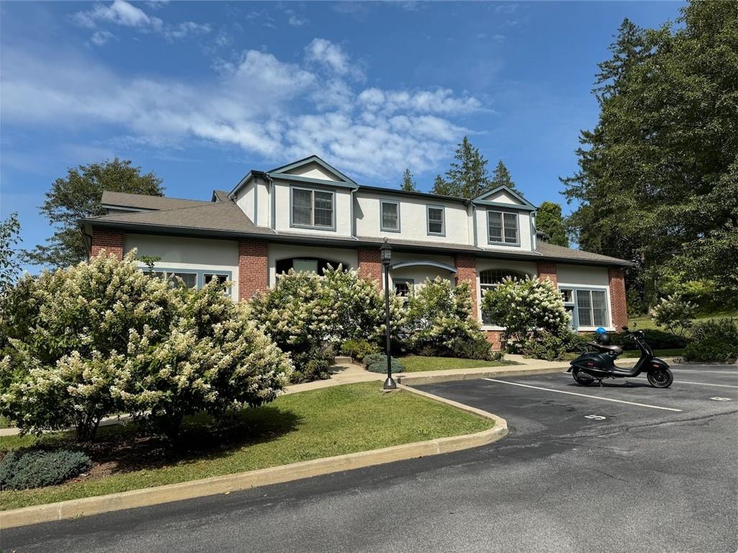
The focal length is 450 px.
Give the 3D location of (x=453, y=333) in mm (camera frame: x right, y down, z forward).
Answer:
(3299, 2228, 17471)

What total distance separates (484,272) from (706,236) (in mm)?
9657

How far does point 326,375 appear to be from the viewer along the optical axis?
12.9 metres

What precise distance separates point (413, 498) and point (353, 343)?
11.7 metres

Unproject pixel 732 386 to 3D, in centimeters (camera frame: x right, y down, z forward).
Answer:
(908, 276, 1117)

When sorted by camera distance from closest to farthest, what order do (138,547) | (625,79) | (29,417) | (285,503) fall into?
(138,547), (285,503), (29,417), (625,79)

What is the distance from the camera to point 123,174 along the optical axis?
37.5m

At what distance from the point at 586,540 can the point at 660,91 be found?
22682 mm

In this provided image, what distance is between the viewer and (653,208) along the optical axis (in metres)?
21.8

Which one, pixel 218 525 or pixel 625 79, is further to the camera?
pixel 625 79

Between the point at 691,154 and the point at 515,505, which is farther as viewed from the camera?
the point at 691,154

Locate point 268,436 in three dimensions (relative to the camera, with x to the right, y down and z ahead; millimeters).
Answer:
(-1706, 2706, 7549)

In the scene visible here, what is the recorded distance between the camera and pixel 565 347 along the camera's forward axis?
1788cm

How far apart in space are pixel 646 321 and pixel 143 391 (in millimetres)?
40275

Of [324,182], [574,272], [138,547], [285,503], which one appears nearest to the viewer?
[138,547]

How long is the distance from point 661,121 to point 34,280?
24.6 metres

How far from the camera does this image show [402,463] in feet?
20.2

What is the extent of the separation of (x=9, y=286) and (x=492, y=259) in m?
20.0

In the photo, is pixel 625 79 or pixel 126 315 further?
pixel 625 79

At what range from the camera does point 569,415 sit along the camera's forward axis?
27.8ft

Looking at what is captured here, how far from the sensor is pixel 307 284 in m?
15.1

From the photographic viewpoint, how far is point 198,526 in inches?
173

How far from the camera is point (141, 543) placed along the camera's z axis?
13.4 feet
